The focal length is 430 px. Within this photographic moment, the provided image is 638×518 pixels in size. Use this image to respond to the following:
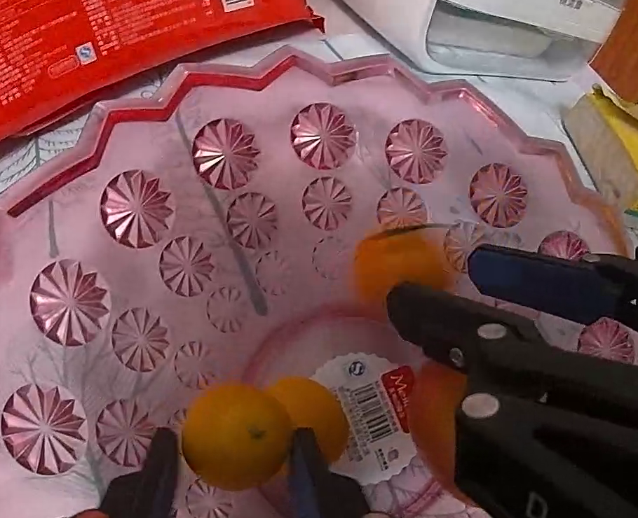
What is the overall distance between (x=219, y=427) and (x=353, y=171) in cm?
13.1

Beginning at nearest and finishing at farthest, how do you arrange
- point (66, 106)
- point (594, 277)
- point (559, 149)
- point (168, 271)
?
point (594, 277) < point (168, 271) < point (559, 149) < point (66, 106)

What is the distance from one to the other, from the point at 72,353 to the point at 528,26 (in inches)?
14.54

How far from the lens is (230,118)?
0.545 feet

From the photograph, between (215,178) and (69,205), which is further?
(215,178)

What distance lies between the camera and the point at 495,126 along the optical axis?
0.184 meters

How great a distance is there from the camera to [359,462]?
15.4 cm

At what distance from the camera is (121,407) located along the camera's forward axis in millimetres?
127

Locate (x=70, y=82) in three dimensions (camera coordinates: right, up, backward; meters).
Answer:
(-0.127, 0.103, -0.194)

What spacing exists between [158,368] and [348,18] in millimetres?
326

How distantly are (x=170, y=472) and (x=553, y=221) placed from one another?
186mm

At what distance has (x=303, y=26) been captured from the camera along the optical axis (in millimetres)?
312

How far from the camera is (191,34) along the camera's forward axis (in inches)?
9.00

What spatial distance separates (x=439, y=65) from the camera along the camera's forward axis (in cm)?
30.1

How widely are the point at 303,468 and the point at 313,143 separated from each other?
5.30 inches

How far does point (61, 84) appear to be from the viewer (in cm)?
19.0

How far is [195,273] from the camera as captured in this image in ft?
0.534

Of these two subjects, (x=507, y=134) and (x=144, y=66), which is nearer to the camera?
(x=507, y=134)

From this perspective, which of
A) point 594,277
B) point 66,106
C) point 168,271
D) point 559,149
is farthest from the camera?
point 66,106

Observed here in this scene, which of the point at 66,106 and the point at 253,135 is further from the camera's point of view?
the point at 66,106

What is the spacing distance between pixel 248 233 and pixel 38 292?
8.7 cm

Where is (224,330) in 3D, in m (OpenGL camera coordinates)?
(-0.038, -0.028, -0.167)

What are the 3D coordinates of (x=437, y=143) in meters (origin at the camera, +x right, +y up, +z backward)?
(0.056, 0.054, -0.190)
